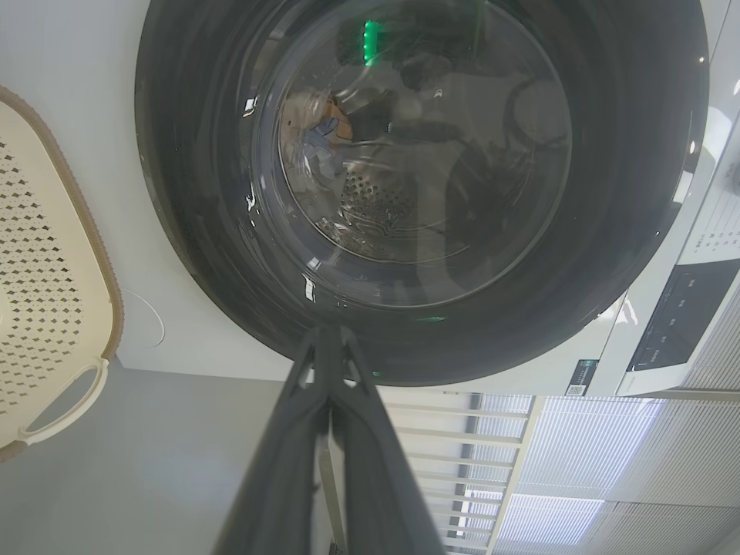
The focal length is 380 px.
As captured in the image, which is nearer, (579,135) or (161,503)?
(579,135)

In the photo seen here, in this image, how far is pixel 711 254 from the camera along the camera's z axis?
384 mm

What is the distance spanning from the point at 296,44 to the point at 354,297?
0.844ft

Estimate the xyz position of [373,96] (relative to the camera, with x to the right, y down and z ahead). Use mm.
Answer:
(4, -170, 353)

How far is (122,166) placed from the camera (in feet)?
1.23

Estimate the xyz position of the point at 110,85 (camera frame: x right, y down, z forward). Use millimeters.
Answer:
(-245, -182, 330)

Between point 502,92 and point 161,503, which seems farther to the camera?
point 161,503

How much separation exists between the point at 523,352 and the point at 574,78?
26.1 cm

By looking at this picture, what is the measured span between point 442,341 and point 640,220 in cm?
21.4

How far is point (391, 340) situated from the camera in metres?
0.43

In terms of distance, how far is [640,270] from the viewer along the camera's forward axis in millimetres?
357

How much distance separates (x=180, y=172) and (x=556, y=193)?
13.64 inches

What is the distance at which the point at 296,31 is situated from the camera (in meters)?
0.30

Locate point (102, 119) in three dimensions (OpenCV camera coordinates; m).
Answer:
(-0.265, -0.158, 0.347)

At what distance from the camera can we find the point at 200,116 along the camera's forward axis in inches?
12.26

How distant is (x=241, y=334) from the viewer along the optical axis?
0.49 meters

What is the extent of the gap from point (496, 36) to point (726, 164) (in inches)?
9.03

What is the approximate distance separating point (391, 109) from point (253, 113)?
0.422 feet

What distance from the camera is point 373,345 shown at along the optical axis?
431 mm

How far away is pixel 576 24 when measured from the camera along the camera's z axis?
27.0 centimetres
